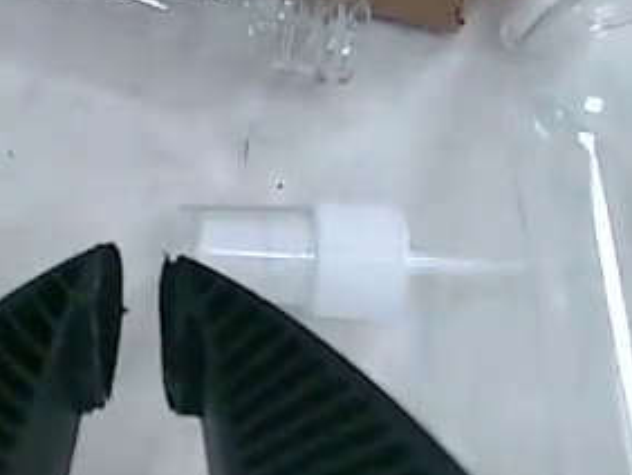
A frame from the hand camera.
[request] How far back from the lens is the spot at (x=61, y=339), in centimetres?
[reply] 11.9
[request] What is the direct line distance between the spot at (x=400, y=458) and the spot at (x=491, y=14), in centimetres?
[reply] 17.5
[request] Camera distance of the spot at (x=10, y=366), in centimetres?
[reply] 11.2
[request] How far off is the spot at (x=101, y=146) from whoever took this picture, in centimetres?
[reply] 24.2
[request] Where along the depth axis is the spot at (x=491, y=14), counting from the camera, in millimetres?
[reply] 254
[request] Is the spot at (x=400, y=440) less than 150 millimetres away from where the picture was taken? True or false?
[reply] true
